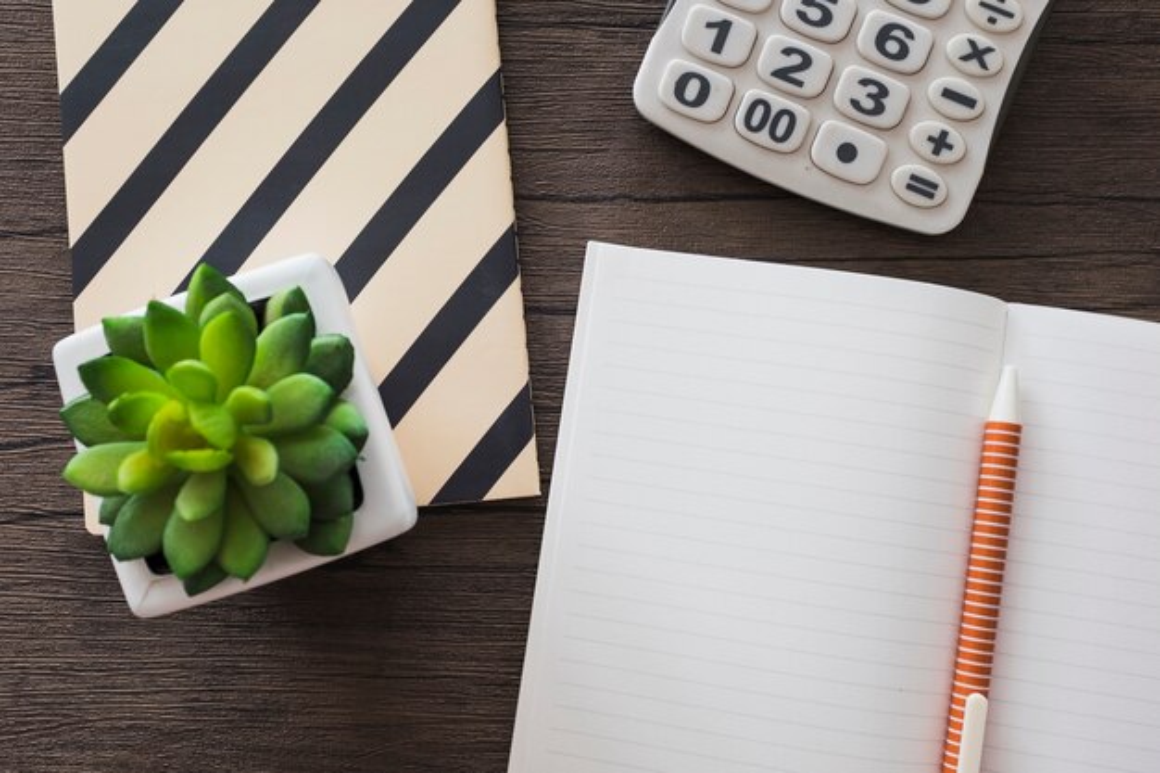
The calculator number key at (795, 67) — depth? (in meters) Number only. 0.494
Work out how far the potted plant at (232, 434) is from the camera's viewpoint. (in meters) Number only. 0.398
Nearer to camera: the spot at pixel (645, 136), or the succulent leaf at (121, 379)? succulent leaf at (121, 379)
